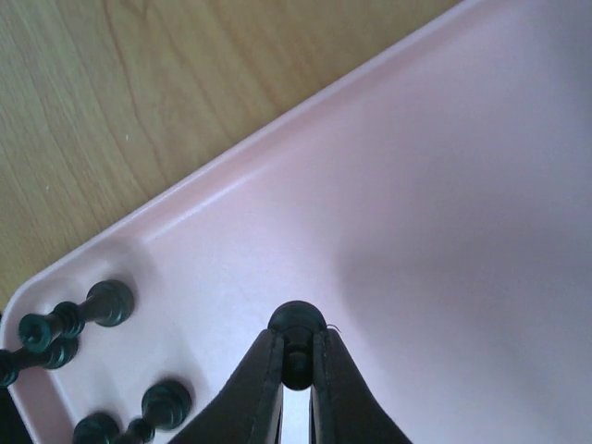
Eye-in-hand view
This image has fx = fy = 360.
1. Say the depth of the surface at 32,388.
Approximately 0.151 metres
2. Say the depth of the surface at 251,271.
Approximately 0.135 metres
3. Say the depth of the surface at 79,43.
Approximately 0.149 metres
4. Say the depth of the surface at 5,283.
Approximately 0.164 metres
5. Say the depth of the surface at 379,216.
Approximately 0.124 metres
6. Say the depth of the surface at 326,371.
Approximately 0.069 metres
